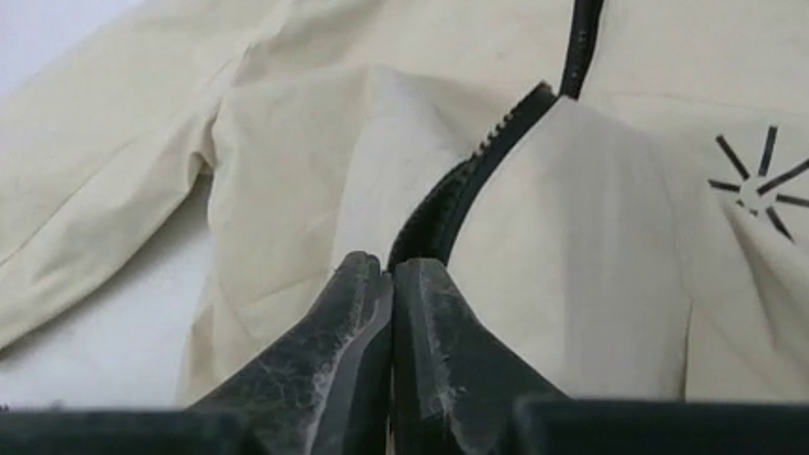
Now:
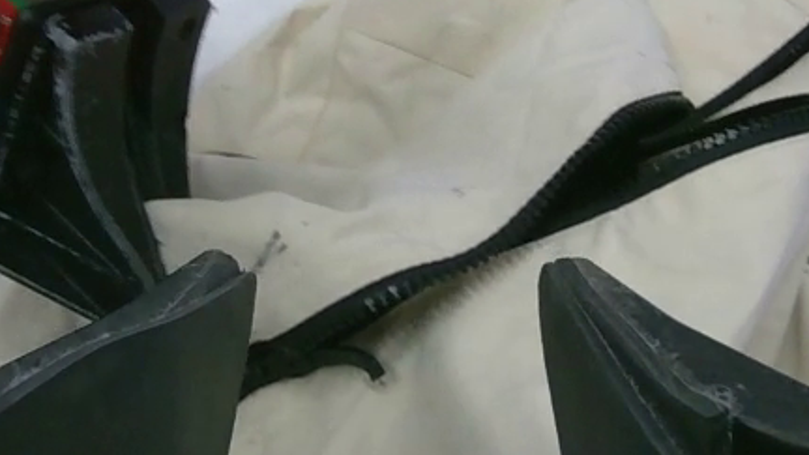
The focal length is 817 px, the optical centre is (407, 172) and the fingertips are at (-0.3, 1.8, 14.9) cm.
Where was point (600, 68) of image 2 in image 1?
[382, 196]
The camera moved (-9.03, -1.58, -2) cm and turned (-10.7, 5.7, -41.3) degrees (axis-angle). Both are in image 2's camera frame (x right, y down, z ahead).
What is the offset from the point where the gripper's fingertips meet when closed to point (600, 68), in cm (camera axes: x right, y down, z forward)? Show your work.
Same point in image 1: (382, 196)
Lens distortion: small
Corrected for the turn = (382, 196) rotated by (10.7, -5.7, 41.3) degrees = (350, 3)
Shift in x = 350 - 600 = -250 px
Pixels from centre = 350 - 407 = -57 px
Depth = (focal length · move right - pixels from centre · move ahead) / shift = (817 · (-9.03) - (-57) · (-2)) / (-250) = (-7377.51 - 114) / (-250) = -7491.51 / (-250) = 30.0 cm
Right of the camera = (x - centre x) · depth / focal length = (600 - 407) · 30.0 / 817 = 7.1 cm
Down from the camera = (y - centre y) · depth / focal length = (68 - 172) · 30.0 / 817 = -3.8 cm
From the fingertips = (right, down, depth) - fingertips = (7.1, -3.8, 30.0) - (-0.3, 1.8, 14.9) = (7.4, -5.6, 15.1) cm
Would the fingertips close on that exact spot? no
